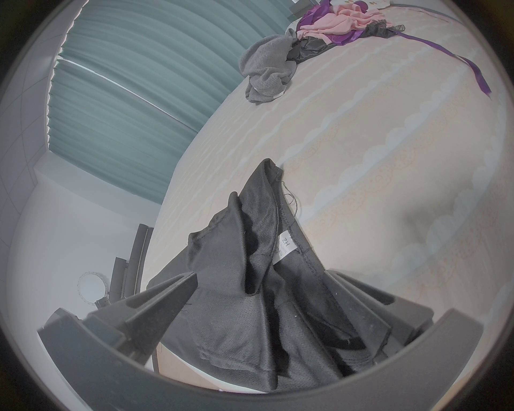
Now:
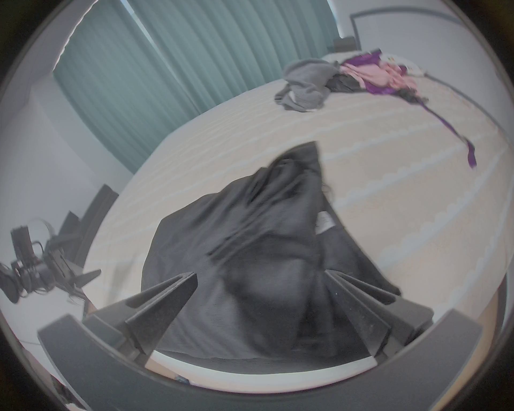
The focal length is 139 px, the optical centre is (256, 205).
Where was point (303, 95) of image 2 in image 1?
[261, 84]
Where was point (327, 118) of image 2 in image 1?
[293, 98]
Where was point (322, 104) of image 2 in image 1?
[289, 82]
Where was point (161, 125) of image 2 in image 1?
[168, 155]
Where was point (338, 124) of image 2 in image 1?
[305, 100]
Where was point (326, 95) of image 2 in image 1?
[292, 69]
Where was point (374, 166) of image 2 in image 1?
[350, 144]
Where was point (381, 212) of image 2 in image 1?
[362, 217]
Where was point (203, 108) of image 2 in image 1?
[198, 126]
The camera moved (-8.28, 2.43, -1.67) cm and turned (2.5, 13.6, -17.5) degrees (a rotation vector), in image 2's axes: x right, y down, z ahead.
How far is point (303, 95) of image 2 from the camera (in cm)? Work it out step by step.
In image 1: (261, 84)
Lens distortion: too large to triangulate
Estimated depth ≈ 26.5 cm
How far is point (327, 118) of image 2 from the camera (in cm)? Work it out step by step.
In image 1: (293, 98)
Lens distortion: too large to triangulate
Estimated depth ≈ 24.9 cm
